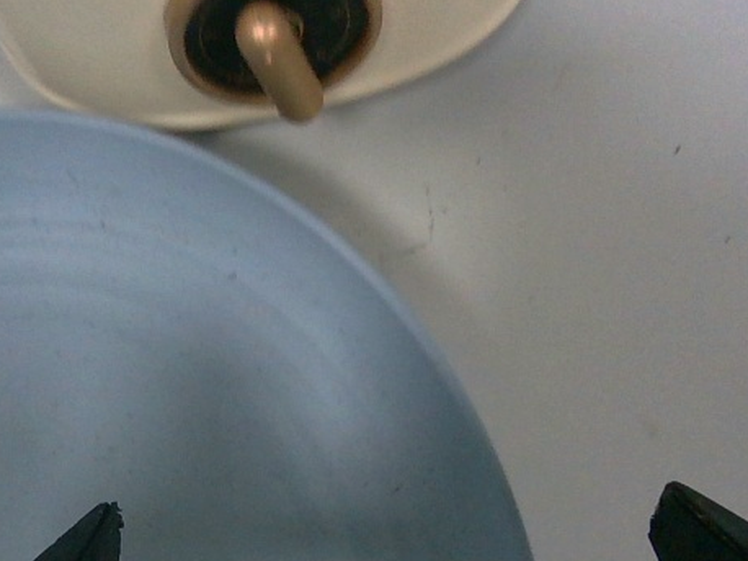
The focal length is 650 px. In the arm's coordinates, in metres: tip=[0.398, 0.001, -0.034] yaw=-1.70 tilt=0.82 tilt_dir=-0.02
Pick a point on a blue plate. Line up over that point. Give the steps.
Blue plate: at (53, 313)
Where the gripper would land: (362, 518)
Offset right in the picture ≈ -0.073 m
Offset up in the picture ≈ 0.046 m
Picture right, in the arm's axes = (cos(yaw), sin(yaw)) = (cos(-1.70), sin(-1.70)) = (-0.129, -0.992)
Picture up, in the arm's axes = (-sin(yaw), cos(yaw)) = (0.992, -0.129)
Move = offset right * picture right + offset up * picture up = -0.073 * (-0.129, -0.992) + 0.046 * (0.992, -0.129) = (0.055, 0.066) m
Target = tip + move = (0.398, 0.001) + (0.055, 0.066) = (0.453, 0.067) m
Length of the move = sqrt(0.055^2 + 0.066^2) = 0.086 m
Lined up before the move (within 0.02 m)? 0.086 >= 0.02, so no
